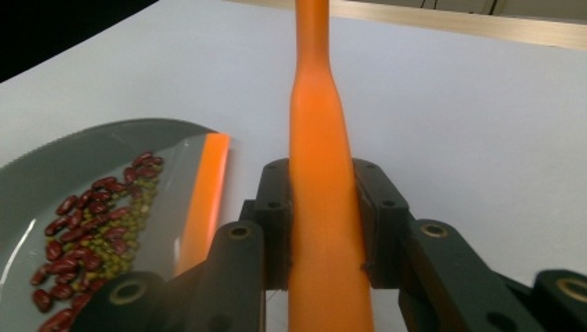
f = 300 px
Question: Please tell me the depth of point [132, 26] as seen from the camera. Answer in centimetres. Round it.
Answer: 43 centimetres

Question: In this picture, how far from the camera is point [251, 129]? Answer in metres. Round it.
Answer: 0.25 metres

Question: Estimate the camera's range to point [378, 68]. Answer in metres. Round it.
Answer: 0.29 metres

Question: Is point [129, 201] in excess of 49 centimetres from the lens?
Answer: No

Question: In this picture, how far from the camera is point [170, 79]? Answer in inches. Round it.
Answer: 13 inches

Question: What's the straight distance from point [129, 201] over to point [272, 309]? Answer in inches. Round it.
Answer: 5 inches

